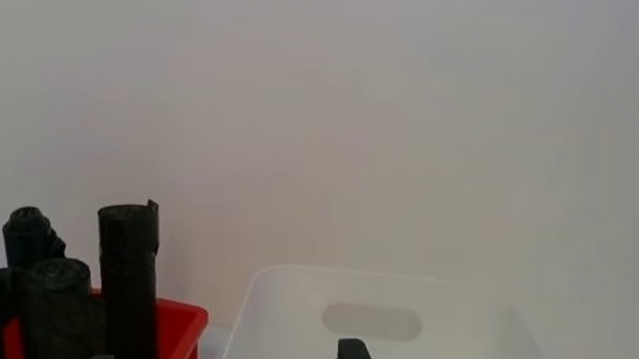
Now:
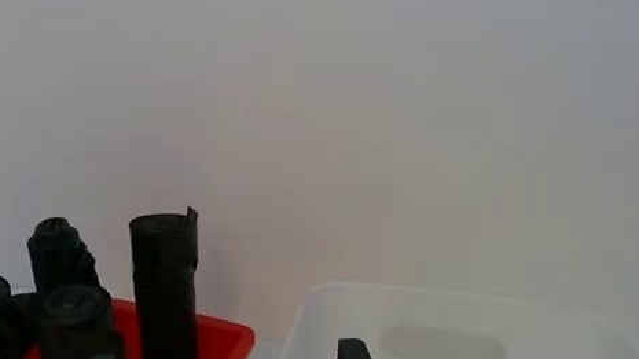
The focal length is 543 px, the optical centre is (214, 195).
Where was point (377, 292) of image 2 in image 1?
[315, 274]
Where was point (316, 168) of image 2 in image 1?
[263, 168]
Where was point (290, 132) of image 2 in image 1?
[240, 136]
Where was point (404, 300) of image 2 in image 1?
[338, 281]
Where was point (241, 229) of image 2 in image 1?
[194, 223]
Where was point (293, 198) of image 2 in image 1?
[242, 195]
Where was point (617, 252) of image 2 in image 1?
[510, 240]
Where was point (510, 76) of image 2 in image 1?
[425, 91]
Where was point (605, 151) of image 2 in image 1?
[499, 156]
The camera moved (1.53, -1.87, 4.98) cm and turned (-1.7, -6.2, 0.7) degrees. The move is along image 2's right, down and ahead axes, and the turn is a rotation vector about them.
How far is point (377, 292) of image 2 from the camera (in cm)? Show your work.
Same point in image 1: (315, 274)
Lens distortion: small
With the camera's turn undone = (315, 274) rotated by (1.7, 6.2, -0.7) degrees = (378, 258)
Parallax in y = 258 - 292 = -34 px
Pixels from centre = 258 - 195 = 63 px
Depth = (focal length * move down - pixels from centre * move ahead) / parallax = (543 * (-1.87) - 63 * 4.98) / (-34) = (-1015.41 - 313.74) / (-34) = -1329.15 / (-34) = 39.1 cm
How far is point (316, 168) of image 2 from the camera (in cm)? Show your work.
Same point in image 1: (263, 168)
Lens distortion: small
With the camera's turn undone = (263, 168) rotated by (1.7, 6.2, -0.7) degrees = (323, 150)
Parallax in y = 150 - 168 = -18 px
Pixels from centre = 150 - 195 = -45 px
Depth = (focal length * move down - pixels from centre * move ahead) / parallax = (543 * (-1.87) - (-45) * 4.98) / (-18) = (-1015.41 - (-224.1)) / (-18) = -791.31 / (-18) = 44.0 cm
